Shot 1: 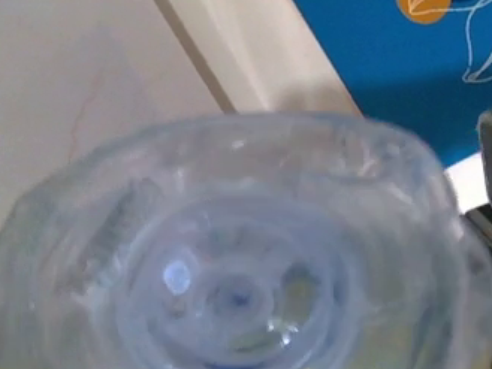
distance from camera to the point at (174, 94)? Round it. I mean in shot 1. 0.63m
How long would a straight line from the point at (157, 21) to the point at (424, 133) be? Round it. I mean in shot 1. 0.35m
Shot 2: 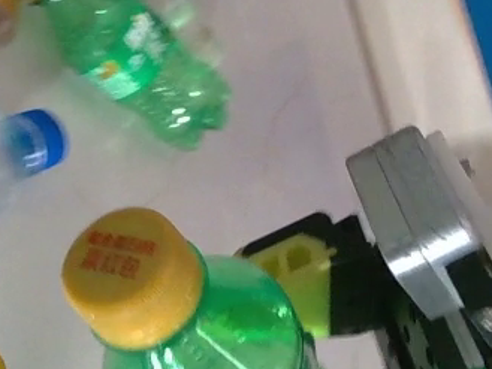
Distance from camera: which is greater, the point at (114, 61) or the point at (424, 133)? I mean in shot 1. The point at (424, 133)
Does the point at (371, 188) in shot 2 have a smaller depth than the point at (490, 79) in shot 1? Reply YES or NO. YES
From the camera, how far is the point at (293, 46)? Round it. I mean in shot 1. 0.74m
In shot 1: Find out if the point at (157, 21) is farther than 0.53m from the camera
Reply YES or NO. YES
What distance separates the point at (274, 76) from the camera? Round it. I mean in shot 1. 0.76m
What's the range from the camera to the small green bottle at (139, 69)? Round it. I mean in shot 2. 0.35m
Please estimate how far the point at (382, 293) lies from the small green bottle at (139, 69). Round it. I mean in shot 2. 0.20m
